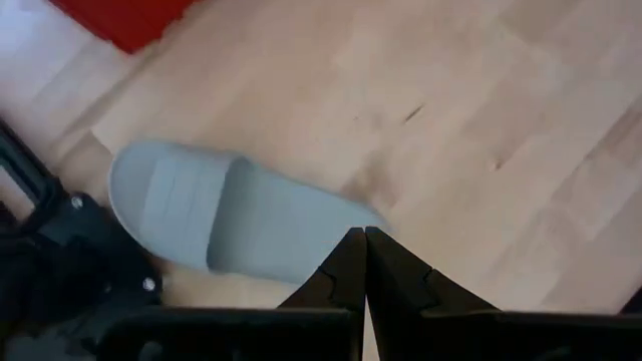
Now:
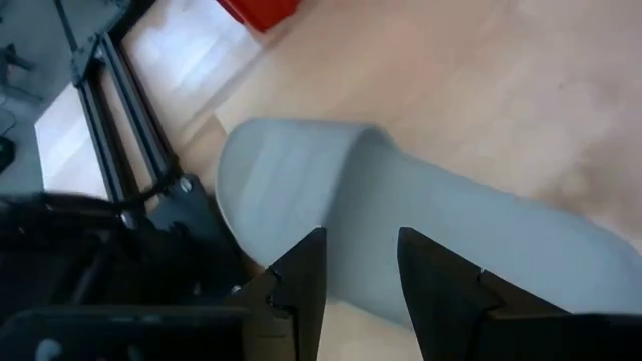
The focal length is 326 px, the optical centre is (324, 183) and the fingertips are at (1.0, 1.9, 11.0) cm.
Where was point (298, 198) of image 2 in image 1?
[192, 210]
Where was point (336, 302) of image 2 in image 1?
[225, 274]
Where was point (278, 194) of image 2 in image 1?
[176, 208]
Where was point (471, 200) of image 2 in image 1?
[305, 199]
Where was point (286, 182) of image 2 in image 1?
[181, 199]
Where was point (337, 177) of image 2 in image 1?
[220, 194]
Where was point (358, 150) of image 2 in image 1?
[233, 173]
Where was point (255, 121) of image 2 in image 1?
[139, 145]
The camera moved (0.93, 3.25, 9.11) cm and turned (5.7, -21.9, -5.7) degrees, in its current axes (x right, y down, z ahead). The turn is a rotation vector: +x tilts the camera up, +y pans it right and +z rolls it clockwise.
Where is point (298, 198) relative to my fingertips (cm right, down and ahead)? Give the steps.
Match in image 1: (192, 210)
Lens distortion: small
Without the rotation = (192, 210) rotated by (-5.7, 21.9, 5.7) degrees = (319, 234)
Disparity in y = 234 - 198 = 36 px
Pixels from centre = 234 - 183 = 51 px
Depth = (focal length * move down - pixels from centre * move ahead) / disparity = (326 * 3.25 - 51 * 9.11) / 36 = (1059.5 - 464.61) / 36 = 594.89 / 36 = 16.5 cm
Right of the camera = (x - centre x) * depth / focal length = (298 - 324) * 16.5 / 326 = -1.3 cm
Down from the camera = (y - centre y) * depth / focal length = (198 - 183) * 16.5 / 326 = 0.8 cm
From the fingertips = (right, down, depth) - fingertips = (-1.3, 0.8, 16.5) - (1.0, 1.9, 11.0) = (-2.3, -1.1, 5.5) cm
Would the fingertips close on that exact spot? no
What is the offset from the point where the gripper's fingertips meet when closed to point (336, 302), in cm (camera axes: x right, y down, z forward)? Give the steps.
Match in image 1: (225, 274)
Lens distortion: small
Without the rotation = (225, 274) rotated by (-5.7, 21.9, 5.7) degrees = (341, 301)
Disparity in x = 341 - 336 = 5 px, too small to triangulate
Estimated depth ~ 20.9 cm
Right of the camera = (x - centre x) * depth / focal length = (336 - 324) * 20.9 / 326 = 0.8 cm
Down from the camera = (y - centre y) * depth / focal length = (302 - 183) * 20.9 / 326 = 7.6 cm
From the fingertips = (right, down, depth) - fingertips = (0.8, 7.6, 20.9) - (1.0, 1.9, 11.0) = (-0.2, 5.7, 9.9) cm
Would the fingertips close on that exact spot? no
